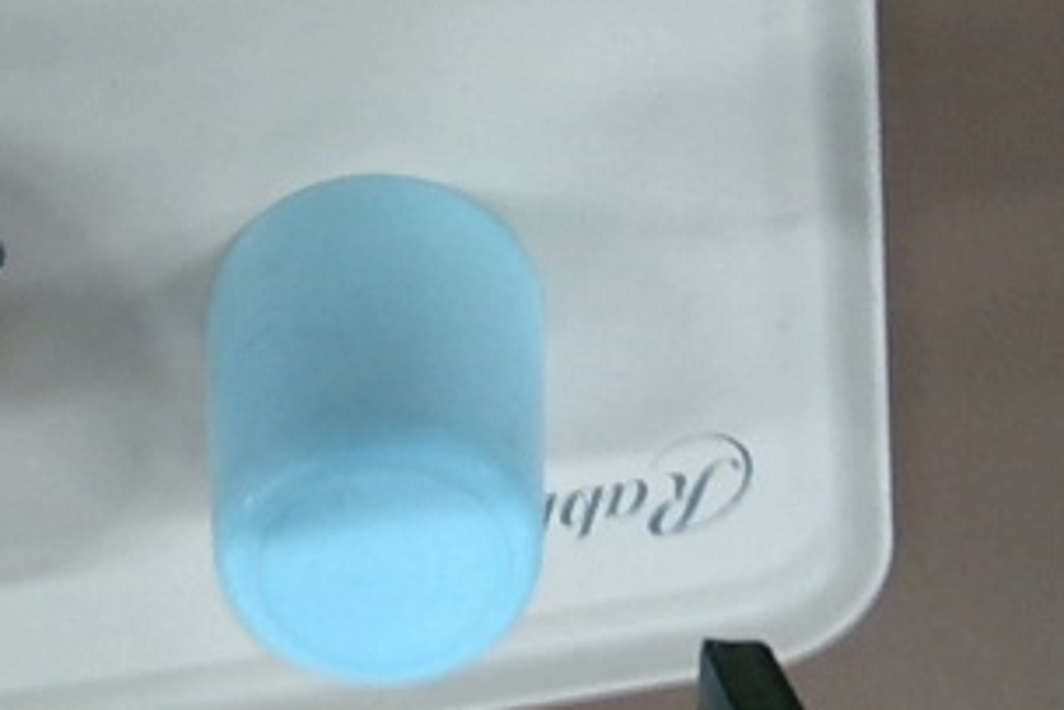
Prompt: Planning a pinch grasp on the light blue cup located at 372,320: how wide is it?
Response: Somewhere near 6.0 centimeters.

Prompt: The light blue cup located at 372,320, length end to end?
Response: around 10.2 centimeters

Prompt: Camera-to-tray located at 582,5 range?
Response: Roughly 27.8 centimeters from the viewpoint.

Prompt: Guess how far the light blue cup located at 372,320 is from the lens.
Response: Maybe 24.6 centimeters.

